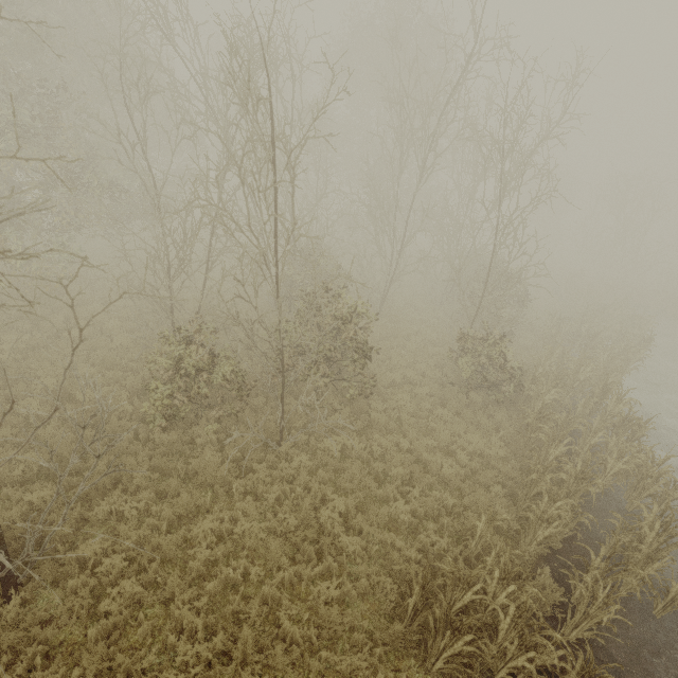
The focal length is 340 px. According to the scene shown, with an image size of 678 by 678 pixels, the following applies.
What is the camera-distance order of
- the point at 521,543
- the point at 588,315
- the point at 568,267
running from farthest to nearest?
the point at 568,267 > the point at 588,315 > the point at 521,543

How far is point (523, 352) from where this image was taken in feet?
52.5

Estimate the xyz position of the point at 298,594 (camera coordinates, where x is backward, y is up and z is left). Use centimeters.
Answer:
(-621, -469, 75)

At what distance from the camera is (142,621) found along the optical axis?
549cm

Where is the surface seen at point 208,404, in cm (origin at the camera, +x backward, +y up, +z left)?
(-984, -189, 380)

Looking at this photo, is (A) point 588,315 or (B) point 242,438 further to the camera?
(A) point 588,315

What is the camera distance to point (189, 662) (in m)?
5.19

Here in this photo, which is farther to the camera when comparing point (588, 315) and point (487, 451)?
point (588, 315)

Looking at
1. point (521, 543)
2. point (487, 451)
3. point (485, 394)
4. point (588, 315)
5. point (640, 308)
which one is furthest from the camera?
point (640, 308)

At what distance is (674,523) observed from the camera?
9.05m

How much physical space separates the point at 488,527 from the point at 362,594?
281cm

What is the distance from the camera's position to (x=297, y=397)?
448 inches

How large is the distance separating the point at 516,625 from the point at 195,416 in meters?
8.15

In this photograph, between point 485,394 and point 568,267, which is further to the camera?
point 568,267

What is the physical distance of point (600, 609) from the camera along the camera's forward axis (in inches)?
225

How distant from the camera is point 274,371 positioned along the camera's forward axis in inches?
314

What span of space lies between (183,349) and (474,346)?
981cm

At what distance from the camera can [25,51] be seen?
12.6 meters

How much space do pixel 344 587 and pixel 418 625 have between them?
1.41m

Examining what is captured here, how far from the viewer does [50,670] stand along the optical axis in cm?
470

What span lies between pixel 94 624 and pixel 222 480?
3021 millimetres

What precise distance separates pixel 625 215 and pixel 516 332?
83.4 feet

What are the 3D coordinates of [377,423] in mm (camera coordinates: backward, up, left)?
(-10508, -2611, -1199)
